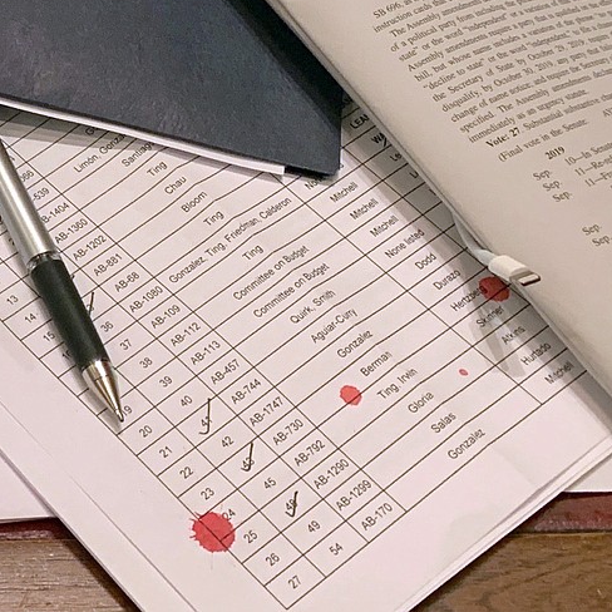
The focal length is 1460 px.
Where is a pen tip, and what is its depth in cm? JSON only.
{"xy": [105, 385], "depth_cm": 44.3}
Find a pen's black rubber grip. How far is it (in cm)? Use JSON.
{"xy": [68, 311], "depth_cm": 45.3}
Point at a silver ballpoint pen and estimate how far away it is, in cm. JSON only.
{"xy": [30, 241], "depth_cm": 46.7}
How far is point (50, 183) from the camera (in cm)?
49.3
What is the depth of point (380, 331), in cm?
46.8
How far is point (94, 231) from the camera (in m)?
0.483
